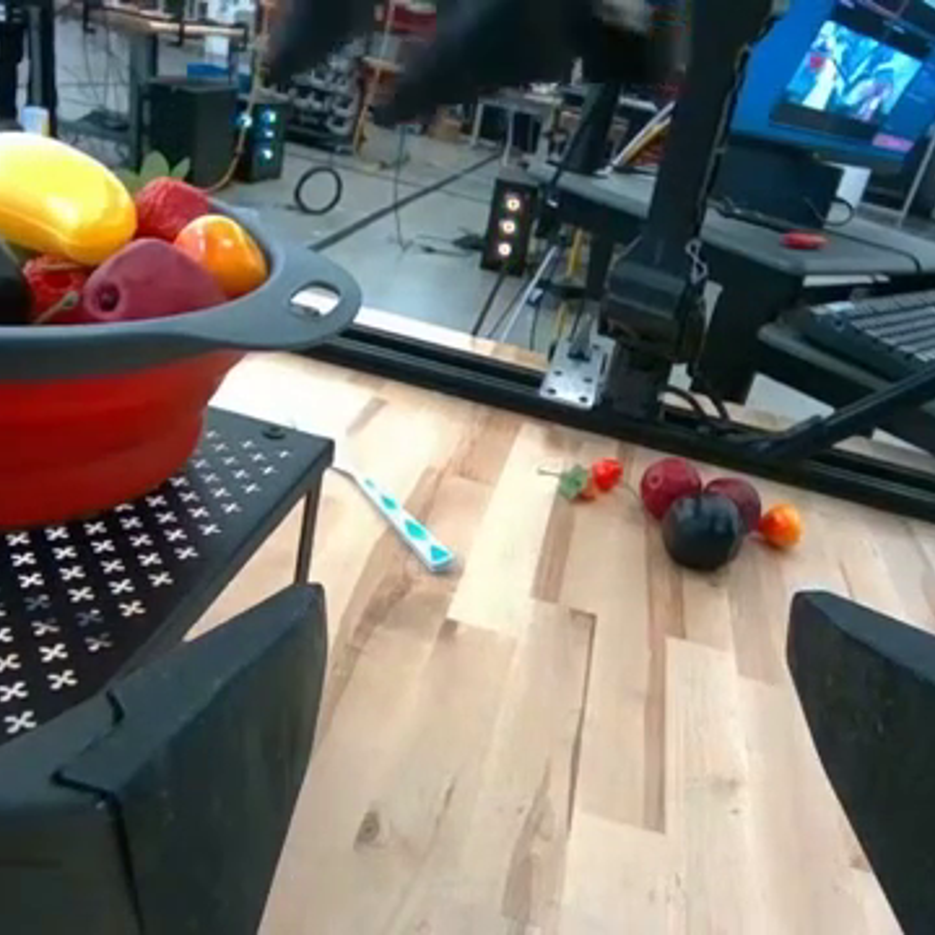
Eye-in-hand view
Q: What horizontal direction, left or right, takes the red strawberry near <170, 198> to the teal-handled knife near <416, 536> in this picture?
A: Right.
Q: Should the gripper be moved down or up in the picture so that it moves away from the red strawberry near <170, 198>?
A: Down.
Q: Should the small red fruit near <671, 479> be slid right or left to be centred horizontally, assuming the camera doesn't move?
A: Left.
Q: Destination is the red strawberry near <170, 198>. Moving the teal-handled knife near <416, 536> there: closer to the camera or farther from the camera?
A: Closer.
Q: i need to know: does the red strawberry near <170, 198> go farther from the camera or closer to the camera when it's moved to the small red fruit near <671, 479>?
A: Farther.
